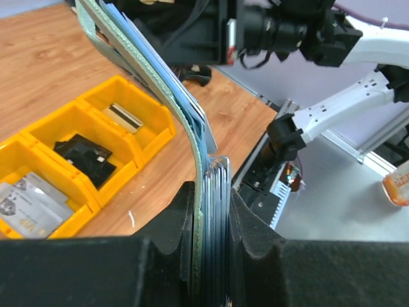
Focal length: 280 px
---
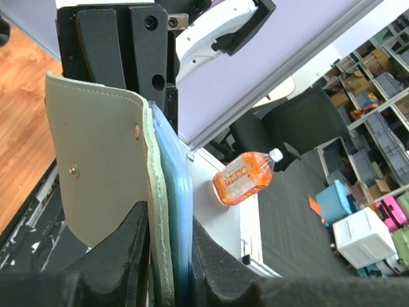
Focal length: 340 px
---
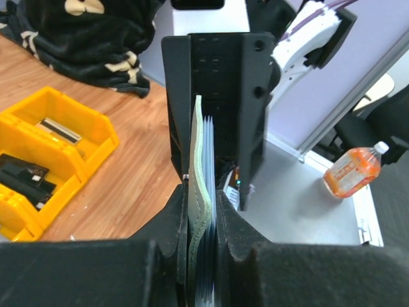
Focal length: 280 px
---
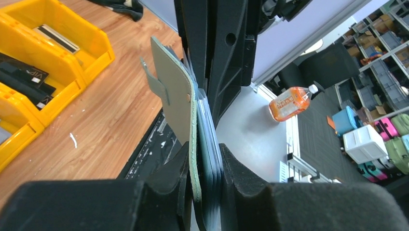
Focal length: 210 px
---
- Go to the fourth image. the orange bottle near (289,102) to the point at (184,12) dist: 0.763 m
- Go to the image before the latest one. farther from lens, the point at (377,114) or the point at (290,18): The point at (377,114)
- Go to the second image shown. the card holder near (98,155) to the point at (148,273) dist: 0.068 m
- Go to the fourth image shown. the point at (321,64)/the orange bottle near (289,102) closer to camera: The orange bottle near (289,102)
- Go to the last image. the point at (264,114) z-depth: 0.877 m
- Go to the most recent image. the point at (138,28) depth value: 0.672 m
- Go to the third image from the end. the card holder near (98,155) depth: 0.154 m
